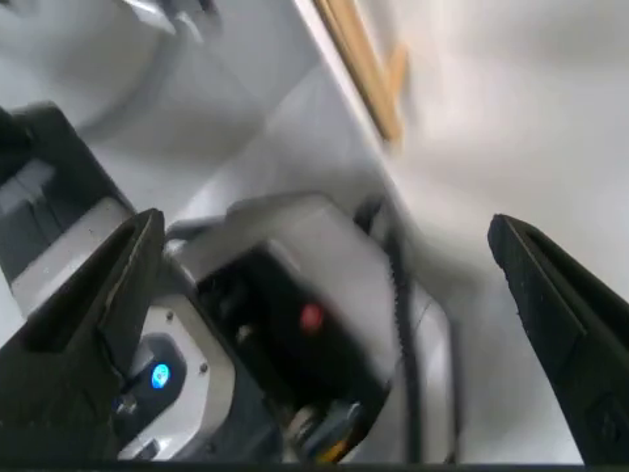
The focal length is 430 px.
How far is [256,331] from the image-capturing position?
2.406ft

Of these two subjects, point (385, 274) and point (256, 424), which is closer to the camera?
point (256, 424)

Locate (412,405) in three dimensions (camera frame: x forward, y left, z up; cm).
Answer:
(71.1, -15.9, -27.8)

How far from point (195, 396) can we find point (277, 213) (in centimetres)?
43.2

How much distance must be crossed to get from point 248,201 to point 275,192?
0.07 m

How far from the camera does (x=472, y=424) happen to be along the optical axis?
2.213 feet

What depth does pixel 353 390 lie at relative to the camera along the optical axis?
70.8 centimetres

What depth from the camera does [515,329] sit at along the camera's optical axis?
0.67m

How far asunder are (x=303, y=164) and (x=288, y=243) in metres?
0.16

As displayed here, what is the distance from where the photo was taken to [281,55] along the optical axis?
85.7 centimetres

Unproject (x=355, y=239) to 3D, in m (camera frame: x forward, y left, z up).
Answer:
(0.798, -0.075, -0.006)

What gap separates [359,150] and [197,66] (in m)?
0.35

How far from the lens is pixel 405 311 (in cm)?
73.6

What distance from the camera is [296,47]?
865mm

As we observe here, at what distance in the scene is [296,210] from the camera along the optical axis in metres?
0.86

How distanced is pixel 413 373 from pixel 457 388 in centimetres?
7.1

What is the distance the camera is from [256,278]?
770mm

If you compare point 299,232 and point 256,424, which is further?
point 299,232

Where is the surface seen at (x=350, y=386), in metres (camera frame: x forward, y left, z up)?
(0.709, -0.058, -0.246)

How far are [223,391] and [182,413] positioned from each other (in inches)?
2.33
